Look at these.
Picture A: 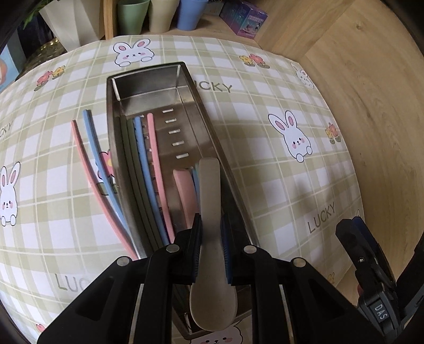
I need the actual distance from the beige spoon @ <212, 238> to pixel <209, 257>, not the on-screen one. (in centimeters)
~1.4 cm
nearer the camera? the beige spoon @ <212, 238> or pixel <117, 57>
the beige spoon @ <212, 238>
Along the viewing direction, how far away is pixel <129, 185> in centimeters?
~13.3 cm
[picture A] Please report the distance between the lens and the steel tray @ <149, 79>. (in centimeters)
~16.5 cm
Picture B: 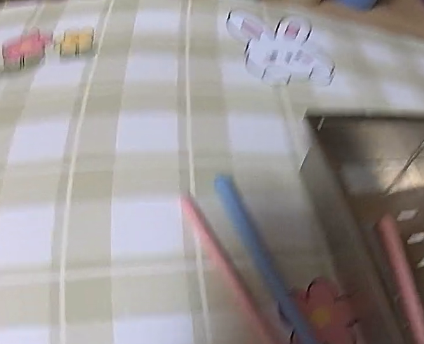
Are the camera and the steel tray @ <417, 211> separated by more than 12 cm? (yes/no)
yes
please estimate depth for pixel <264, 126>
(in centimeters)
~24.3 cm
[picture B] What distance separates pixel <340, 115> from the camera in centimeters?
~19.9 cm
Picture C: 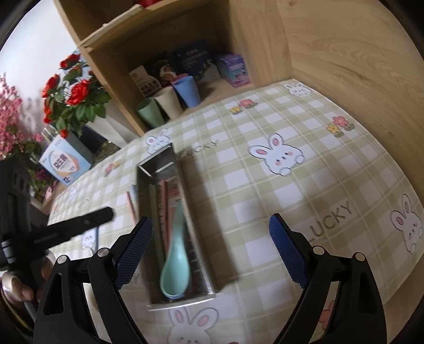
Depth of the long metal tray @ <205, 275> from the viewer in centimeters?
~15.4 cm
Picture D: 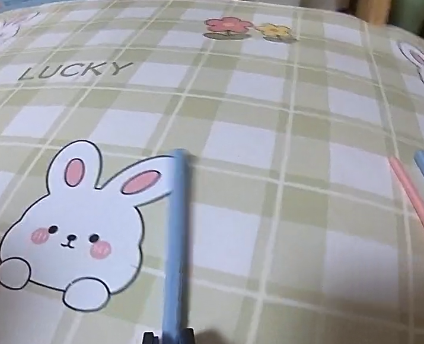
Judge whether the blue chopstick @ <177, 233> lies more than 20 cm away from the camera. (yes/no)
no
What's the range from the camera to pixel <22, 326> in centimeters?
~12.1 cm
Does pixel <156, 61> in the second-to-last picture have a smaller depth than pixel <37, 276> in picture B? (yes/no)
no
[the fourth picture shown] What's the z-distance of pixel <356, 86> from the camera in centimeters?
~24.7 cm
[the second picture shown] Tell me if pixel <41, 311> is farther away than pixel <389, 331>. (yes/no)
yes
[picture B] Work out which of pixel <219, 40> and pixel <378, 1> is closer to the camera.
pixel <219, 40>
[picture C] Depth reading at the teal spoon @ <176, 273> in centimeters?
~18.2 cm
